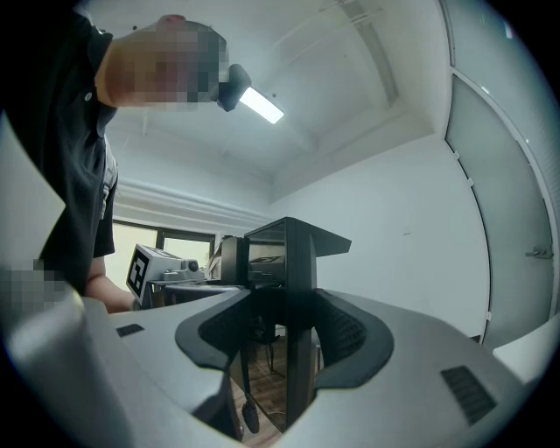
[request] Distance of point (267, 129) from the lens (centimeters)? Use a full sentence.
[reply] The distance between the lens and point (267, 129) is 197.5 centimeters.
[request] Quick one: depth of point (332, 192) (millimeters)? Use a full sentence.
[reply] From the lens, point (332, 192) is about 1915 millimeters away.
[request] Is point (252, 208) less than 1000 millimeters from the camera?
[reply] nope
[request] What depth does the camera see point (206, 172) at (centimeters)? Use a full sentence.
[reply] The z-distance from the camera to point (206, 172) is 208.3 centimeters.
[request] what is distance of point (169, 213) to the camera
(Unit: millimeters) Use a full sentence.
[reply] From the lens, point (169, 213) is about 1653 millimeters away.
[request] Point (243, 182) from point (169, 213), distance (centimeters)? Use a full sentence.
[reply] A string stretched from point (243, 182) to point (169, 213) would measure 148.3 centimeters.
